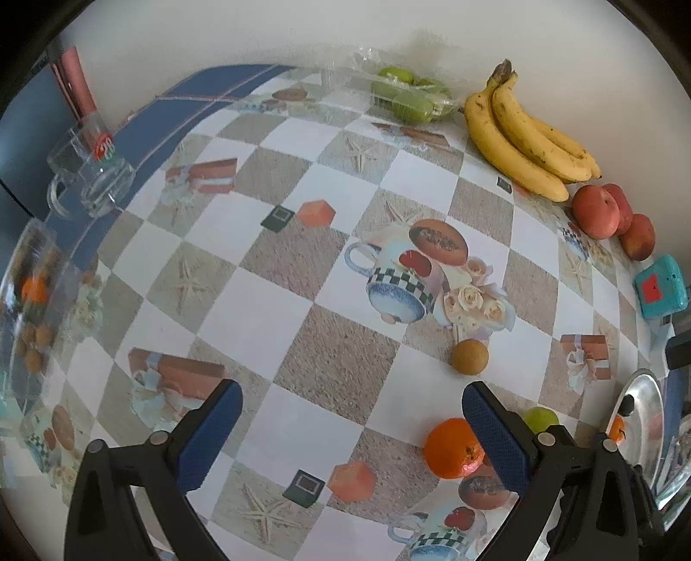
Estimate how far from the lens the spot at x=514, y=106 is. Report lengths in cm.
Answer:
19.8cm
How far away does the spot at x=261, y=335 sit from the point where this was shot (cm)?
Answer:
17.5cm
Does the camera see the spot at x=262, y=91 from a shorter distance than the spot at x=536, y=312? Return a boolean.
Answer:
false
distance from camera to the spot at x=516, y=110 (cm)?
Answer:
19.8cm
